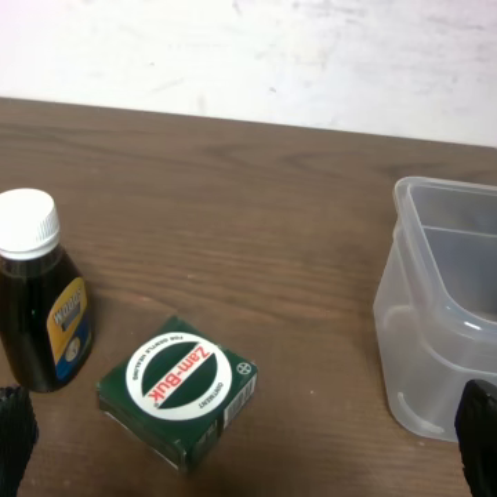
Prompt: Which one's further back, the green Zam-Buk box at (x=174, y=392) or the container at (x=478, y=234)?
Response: The container.

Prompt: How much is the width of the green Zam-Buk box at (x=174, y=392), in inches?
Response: 2.5 inches.

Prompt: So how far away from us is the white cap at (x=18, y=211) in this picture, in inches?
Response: 7.9 inches.

